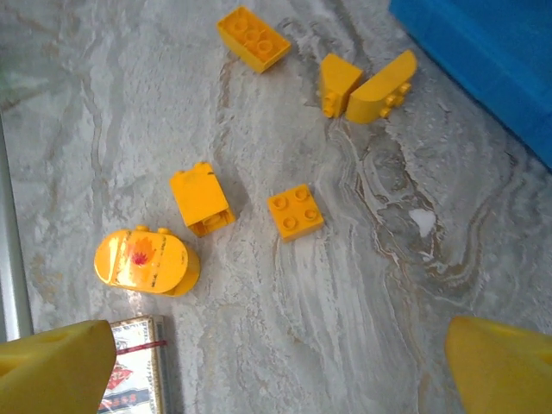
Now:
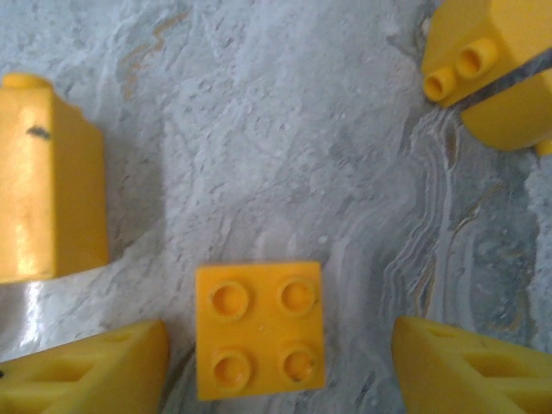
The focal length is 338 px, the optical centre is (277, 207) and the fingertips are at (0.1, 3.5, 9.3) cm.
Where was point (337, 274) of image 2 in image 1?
[320, 193]
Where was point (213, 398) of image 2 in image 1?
[286, 235]
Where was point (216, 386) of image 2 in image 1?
[285, 227]
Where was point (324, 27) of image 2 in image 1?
[278, 111]
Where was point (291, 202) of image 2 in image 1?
[292, 175]
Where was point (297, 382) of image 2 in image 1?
[311, 218]
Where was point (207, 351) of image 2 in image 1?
[279, 219]
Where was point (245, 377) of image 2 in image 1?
[293, 222]
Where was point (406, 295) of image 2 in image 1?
[352, 191]
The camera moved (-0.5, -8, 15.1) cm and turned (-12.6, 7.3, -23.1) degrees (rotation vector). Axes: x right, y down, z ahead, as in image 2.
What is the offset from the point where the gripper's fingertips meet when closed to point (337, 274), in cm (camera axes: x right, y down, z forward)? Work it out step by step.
In image 1: (320, 193)
Lens distortion: small
Corrected for the turn = (320, 193) rotated by (12.6, -7.3, 23.1) degrees = (295, 129)
Parallax in y = 129 - 274 = -145 px
Pixels from centre = 129 - 207 = -78 px
Depth = (focal length · move down - pixels from centre · move ahead) / parallax = (338 · (-8) - (-78) · 15.1) / (-145) = (-2704 - (-1177.8)) / (-145) = -1526.2 / (-145) = 10.5 cm
Right of the camera = (x - centre x) · depth / focal length = (337 - 277) · 10.5 / 338 = 1.9 cm
Down from the camera = (y - centre y) · depth / focal length = (274 - 207) · 10.5 / 338 = 2.1 cm
From the fingertips = (right, down, depth) - fingertips = (1.9, 2.1, 10.5) - (0.1, 3.5, 9.3) = (1.8, -1.4, 1.2) cm
Would the fingertips close on that exact spot? no
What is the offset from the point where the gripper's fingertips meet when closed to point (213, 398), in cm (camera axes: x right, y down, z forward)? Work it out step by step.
In image 1: (286, 235)
Lens distortion: small
Corrected for the turn = (286, 235) rotated by (12.6, -7.3, 23.1) degrees = (247, 155)
Parallax in y = 155 - 398 = -243 px
Pixels from centre = 155 - 207 = -52 px
Depth = (focal length · move down - pixels from centre · move ahead) / parallax = (338 · (-8) - (-52) · 15.1) / (-243) = (-2704 - (-785.2)) / (-243) = -1918.8 / (-243) = 7.9 cm
Right of the camera = (x - centre x) · depth / focal length = (213 - 277) · 7.9 / 338 = -1.5 cm
Down from the camera = (y - centre y) · depth / focal length = (398 - 207) · 7.9 / 338 = 4.5 cm
From the fingertips = (right, down, depth) - fingertips = (-1.5, 4.5, 7.9) - (0.1, 3.5, 9.3) = (-1.6, 1.0, -1.4) cm
Would the fingertips close on that exact spot? yes
